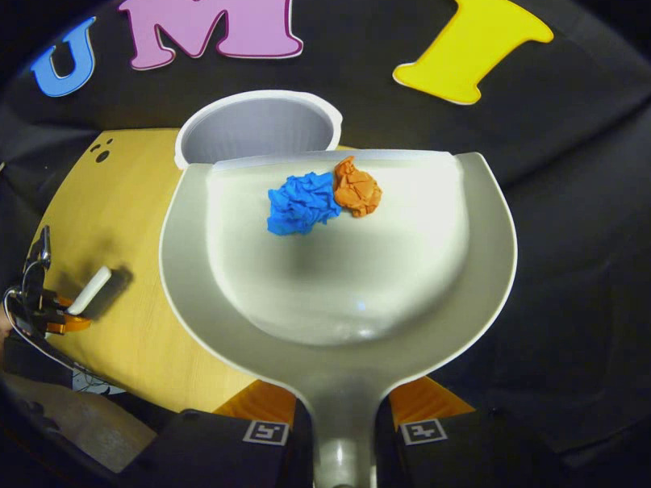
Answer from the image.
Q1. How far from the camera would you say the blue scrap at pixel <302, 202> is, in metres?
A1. 0.165 metres

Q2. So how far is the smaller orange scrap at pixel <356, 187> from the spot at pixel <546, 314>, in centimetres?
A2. 61.6 centimetres

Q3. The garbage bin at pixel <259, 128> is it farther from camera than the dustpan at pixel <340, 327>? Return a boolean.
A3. True

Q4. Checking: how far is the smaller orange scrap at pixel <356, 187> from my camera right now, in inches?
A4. 6.2 inches

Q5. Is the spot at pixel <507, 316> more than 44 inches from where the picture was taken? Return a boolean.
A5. False

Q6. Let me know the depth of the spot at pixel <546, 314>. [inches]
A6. 16.7 inches

